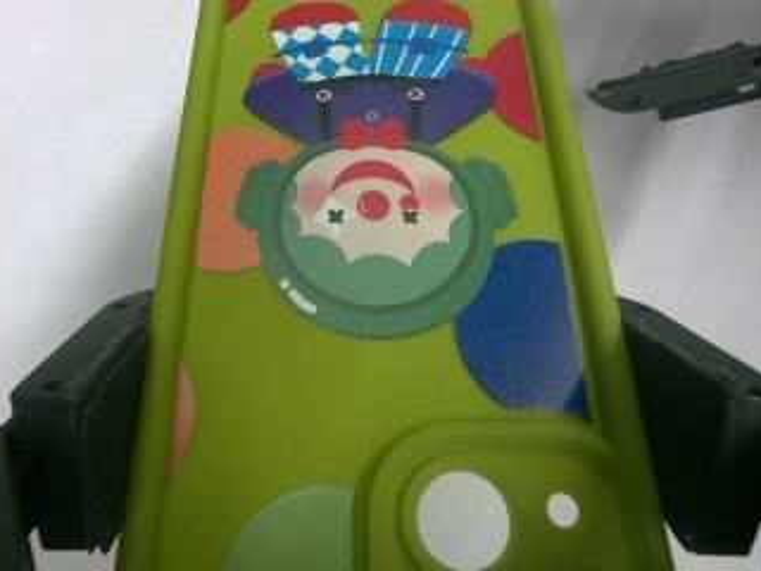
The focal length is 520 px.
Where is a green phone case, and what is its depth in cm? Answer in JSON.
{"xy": [391, 422], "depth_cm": 7.1}
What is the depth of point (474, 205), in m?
0.083
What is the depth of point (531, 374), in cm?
7.2
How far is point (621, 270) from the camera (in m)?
0.185
